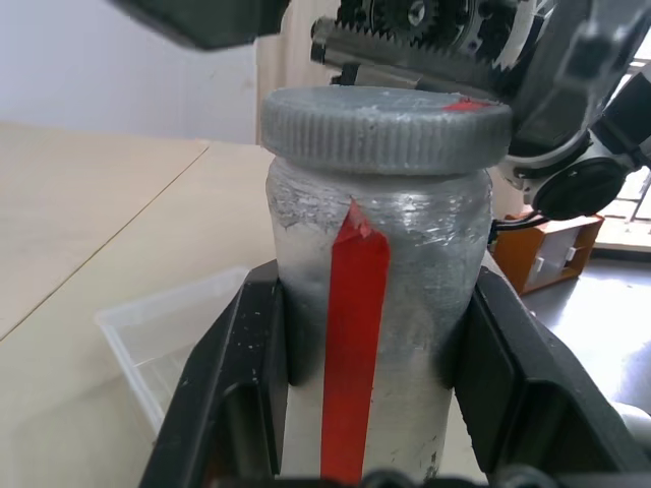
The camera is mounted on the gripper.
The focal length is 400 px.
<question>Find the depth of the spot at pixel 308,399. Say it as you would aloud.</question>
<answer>eighty-four millimetres</answer>
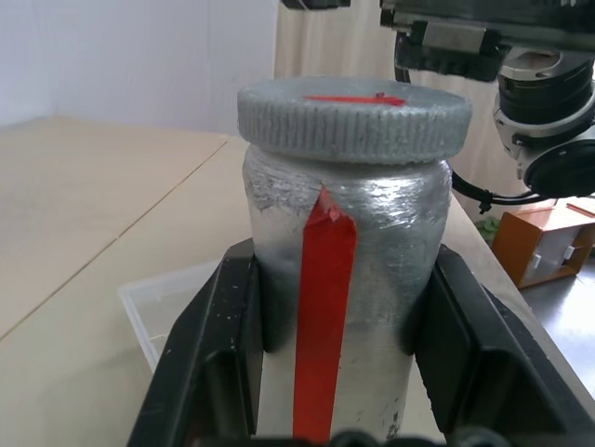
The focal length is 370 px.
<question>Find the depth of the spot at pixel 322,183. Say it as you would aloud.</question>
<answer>sixty-three millimetres</answer>
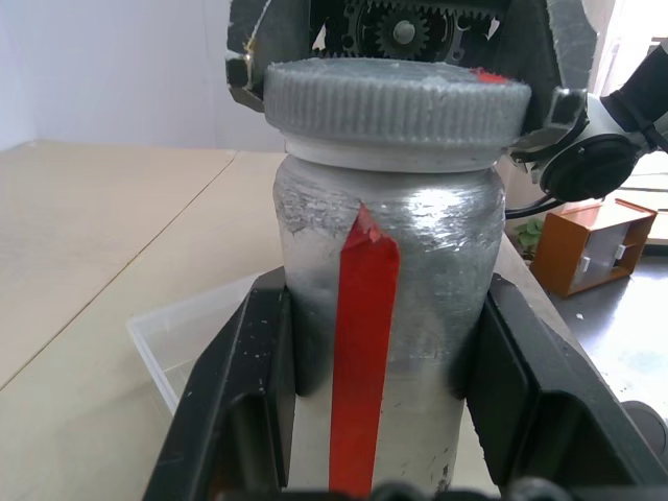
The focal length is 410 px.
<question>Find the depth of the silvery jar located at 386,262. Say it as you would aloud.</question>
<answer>sixty millimetres</answer>
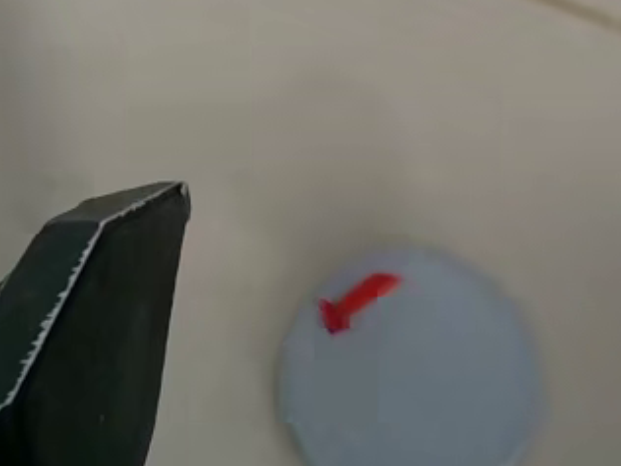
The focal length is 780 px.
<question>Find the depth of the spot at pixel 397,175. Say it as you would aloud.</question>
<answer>one hundred fifty-nine millimetres</answer>
